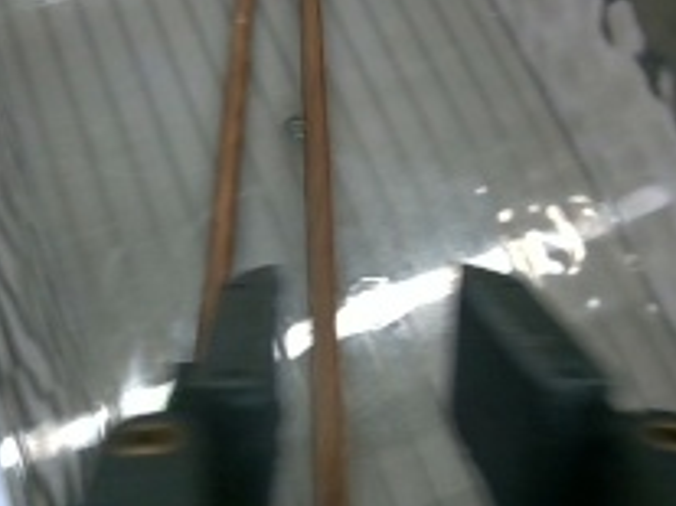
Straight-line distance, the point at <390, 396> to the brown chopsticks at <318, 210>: 2.1 inches.
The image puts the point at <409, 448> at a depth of 6.9 inches.
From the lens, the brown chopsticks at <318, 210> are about 7.7 inches away.
